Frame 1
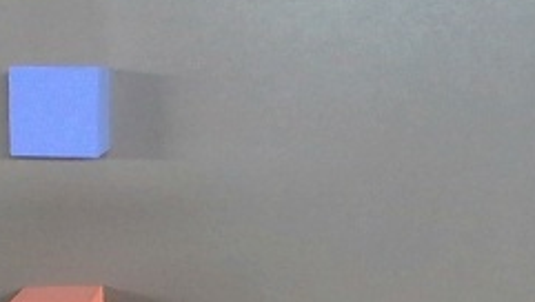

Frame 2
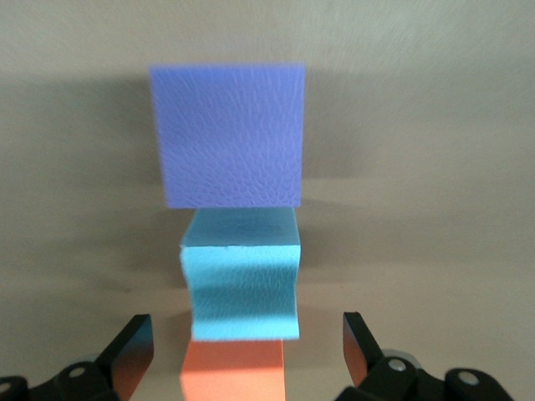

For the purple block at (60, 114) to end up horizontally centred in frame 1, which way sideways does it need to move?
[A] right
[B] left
A

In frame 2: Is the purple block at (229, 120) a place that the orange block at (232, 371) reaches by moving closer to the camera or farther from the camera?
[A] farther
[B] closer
B

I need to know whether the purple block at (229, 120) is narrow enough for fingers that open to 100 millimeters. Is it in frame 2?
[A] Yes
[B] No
A

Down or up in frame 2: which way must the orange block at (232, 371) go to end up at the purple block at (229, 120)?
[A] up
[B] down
A

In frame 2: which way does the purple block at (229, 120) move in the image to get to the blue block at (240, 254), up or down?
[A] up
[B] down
B

